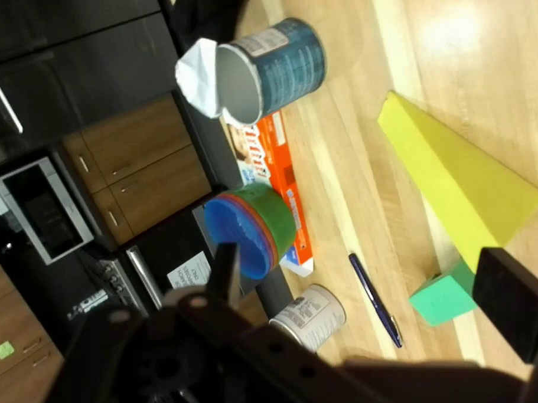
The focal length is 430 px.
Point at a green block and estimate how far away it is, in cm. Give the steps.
Position in the image: (440, 300)
Edges: (435, 277), (459, 315)
Size in the image = √((459 - 435)² + (315 - 277)²) = 45 px
True size ≈ 4.1 cm
Distance = focal length × true size / size in the image = 430 × 4.1 / 45 = 39.2 cm
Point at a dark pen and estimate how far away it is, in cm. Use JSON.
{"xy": [385, 317], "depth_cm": 55.6}
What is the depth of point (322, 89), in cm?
44.3
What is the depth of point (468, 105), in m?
0.334
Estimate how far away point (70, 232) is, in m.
2.608
